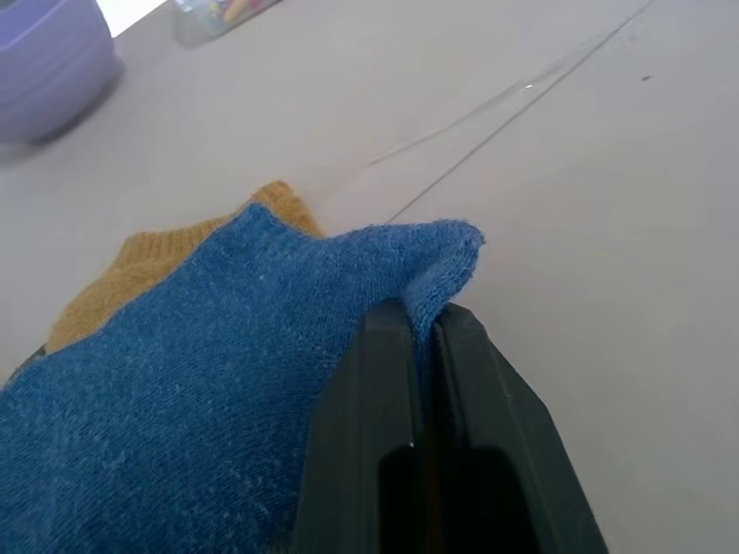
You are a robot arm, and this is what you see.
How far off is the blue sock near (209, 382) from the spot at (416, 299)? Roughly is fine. They're about 53 mm apart.
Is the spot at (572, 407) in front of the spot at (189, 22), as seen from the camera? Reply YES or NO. YES
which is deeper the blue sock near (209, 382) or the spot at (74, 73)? The spot at (74, 73), by depth.
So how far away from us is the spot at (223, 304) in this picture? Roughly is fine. That's 120 mm.
